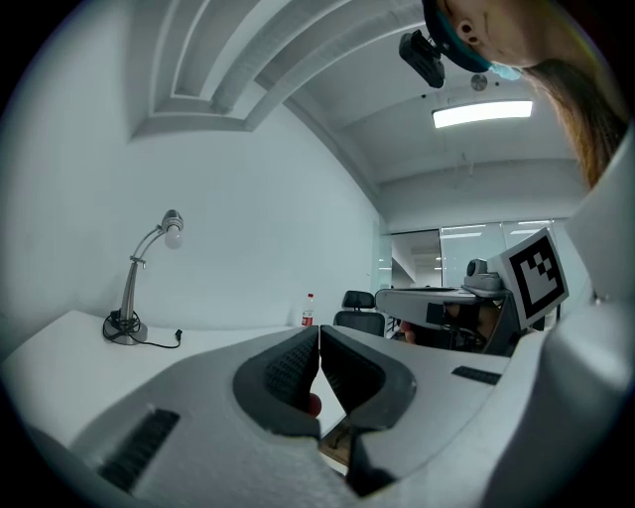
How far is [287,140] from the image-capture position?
3.090 feet

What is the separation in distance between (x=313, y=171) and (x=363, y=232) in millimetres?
1018

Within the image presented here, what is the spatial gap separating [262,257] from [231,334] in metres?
0.414

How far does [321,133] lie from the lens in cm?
152.8

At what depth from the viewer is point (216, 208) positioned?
1.995 feet

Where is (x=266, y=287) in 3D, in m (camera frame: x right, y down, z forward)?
(-0.286, 0.187, 0.791)

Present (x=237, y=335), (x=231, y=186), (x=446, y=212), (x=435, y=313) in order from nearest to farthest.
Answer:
(x=435, y=313) → (x=237, y=335) → (x=231, y=186) → (x=446, y=212)

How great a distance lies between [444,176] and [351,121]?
201.4cm

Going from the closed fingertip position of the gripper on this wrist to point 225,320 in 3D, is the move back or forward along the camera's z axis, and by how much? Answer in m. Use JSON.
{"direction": "forward", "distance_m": 0.496}

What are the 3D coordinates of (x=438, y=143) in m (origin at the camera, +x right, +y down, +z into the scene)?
(1.939, -1.788, 1.710)

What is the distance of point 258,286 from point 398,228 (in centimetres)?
259.5

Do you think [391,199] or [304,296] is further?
[391,199]

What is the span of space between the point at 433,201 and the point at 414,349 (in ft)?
10.235

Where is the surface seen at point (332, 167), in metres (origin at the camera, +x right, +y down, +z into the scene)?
(0.147, -0.869, 1.384)

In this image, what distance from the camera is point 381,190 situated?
2.841 meters

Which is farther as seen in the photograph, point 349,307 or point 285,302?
point 349,307

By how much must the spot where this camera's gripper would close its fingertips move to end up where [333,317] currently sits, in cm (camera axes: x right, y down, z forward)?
(13.1, 52.2, 116.0)

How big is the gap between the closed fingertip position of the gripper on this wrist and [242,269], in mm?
700

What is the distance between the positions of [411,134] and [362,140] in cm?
78.4

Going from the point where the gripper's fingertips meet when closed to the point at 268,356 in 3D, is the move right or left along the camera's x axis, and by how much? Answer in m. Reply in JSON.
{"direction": "left", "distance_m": 0.032}

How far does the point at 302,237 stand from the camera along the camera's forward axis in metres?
1.018

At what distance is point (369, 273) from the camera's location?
1939 mm

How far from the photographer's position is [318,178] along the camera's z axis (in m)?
1.203

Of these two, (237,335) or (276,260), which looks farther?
(276,260)

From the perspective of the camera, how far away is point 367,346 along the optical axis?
0.229 ft

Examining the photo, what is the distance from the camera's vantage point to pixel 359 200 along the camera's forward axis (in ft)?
5.968

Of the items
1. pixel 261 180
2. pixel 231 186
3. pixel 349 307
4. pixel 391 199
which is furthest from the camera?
pixel 391 199
